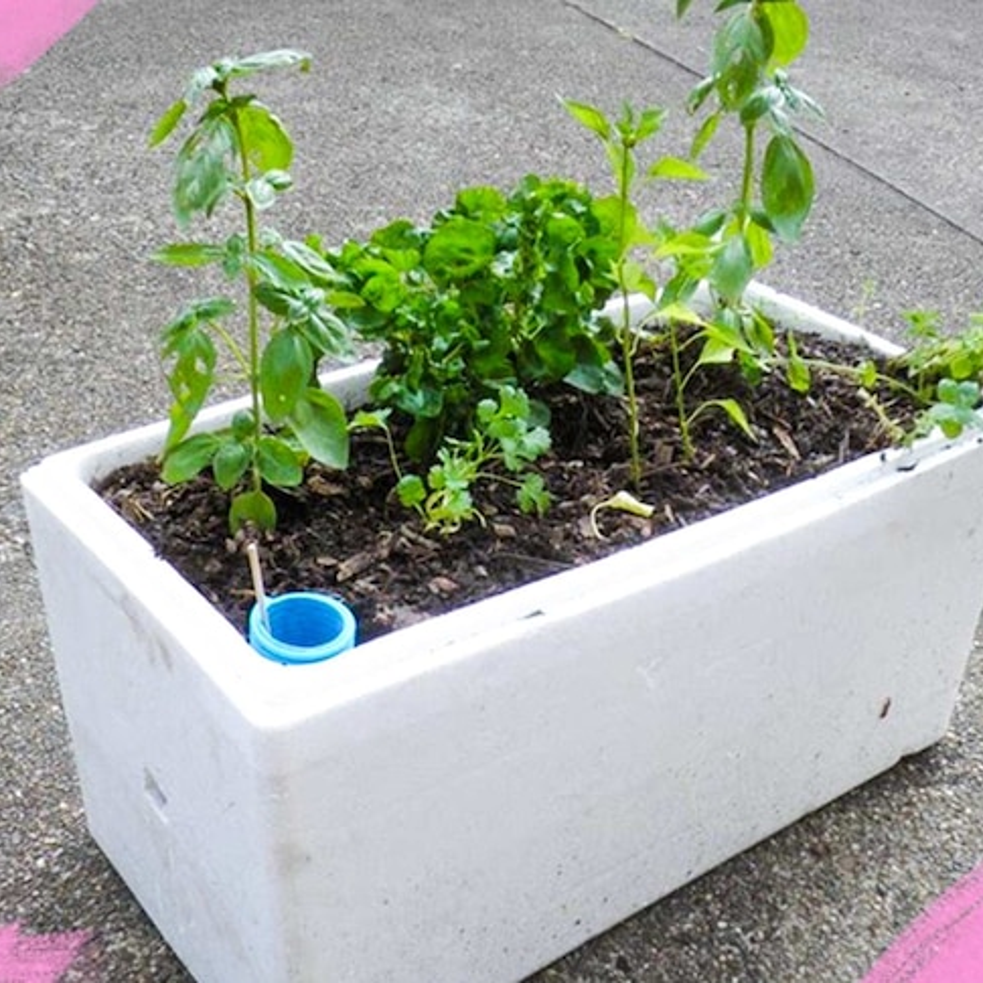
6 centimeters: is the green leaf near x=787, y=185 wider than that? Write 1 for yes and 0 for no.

0

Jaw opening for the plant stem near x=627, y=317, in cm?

approx. 0.6 centimeters

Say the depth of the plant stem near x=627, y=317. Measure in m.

approx. 1.819 meters

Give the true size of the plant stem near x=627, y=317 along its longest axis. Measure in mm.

approx. 274 millimeters

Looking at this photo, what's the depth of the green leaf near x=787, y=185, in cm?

approx. 174.5 centimeters

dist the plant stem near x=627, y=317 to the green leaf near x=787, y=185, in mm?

approx. 167 millimeters

